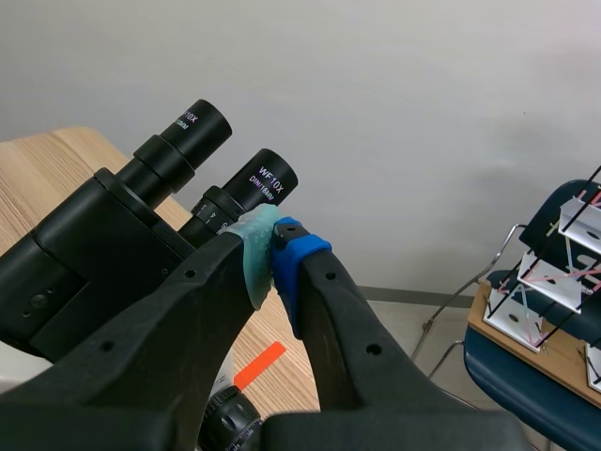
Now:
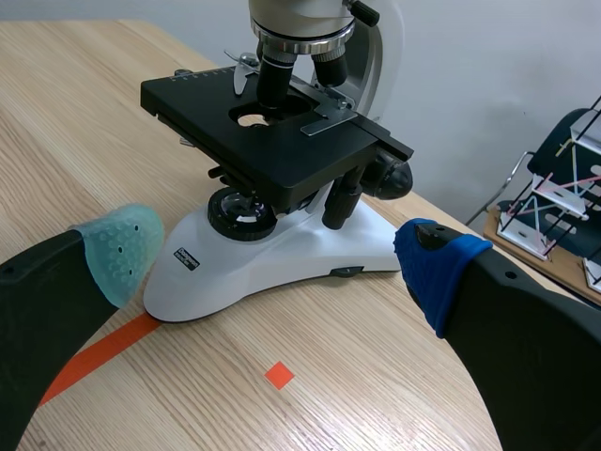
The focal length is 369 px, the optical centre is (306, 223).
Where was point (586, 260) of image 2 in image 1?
[588, 347]
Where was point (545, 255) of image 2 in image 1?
[537, 346]
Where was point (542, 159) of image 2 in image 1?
[534, 233]
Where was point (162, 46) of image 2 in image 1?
[94, 160]
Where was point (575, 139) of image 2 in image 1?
[562, 228]
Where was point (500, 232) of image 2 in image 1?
[487, 318]
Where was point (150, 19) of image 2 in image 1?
[107, 106]
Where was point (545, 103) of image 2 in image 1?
[539, 166]
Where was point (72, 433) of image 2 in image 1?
out of view
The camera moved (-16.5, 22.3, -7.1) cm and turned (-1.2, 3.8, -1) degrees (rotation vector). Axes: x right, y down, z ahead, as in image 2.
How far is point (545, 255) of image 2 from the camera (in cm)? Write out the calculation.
Same point in image 1: (537, 346)
Lens distortion: small
With the camera's turn undone = (537, 346) rotated by (1.2, -3.8, 1) degrees = (501, 337)
Disparity in y = 337 - 255 = 82 px
Pixels from centre = 337 - 223 = 114 px
Depth = (focal length · move down - pixels from centre · move ahead) / disparity = (369 · 22.3 - 114 · (-7.1)) / 82 = (8228.7 - (-809.4)) / 82 = 9038.1 / 82 = 110.2 cm
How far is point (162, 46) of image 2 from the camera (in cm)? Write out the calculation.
Same point in image 1: (94, 160)
Lens distortion: small
With the camera's turn undone = (94, 160) rotated by (1.2, -3.8, 1) degrees = (60, 145)
Disparity in x = 60 - 162 = -102 px
Pixels from centre = 60 - 306 = -246 px
Depth = (focal length · move right - pixels from centre · move ahead) / disparity = (369 · (-16.5) - (-246) · (-7.1)) / (-102) = (-6088.5 - 1746.6) / (-102) = -7835.1 / (-102) = 76.8 cm
